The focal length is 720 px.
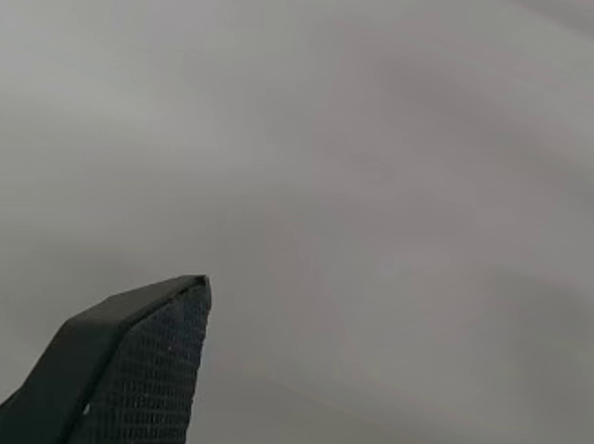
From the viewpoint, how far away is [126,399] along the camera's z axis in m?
0.075

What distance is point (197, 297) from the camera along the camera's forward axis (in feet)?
0.332

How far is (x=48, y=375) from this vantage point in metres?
0.070

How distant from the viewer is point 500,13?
19.4 centimetres

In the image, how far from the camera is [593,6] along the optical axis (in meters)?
0.197

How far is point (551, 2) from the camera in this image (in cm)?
19.7
